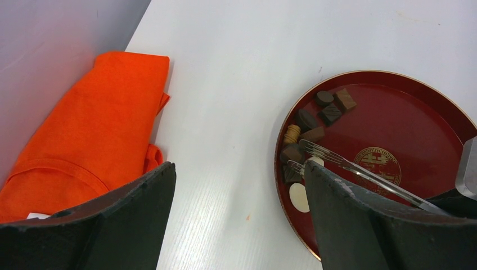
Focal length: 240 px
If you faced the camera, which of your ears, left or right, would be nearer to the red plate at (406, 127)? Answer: left
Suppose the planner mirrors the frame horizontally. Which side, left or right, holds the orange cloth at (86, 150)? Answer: right
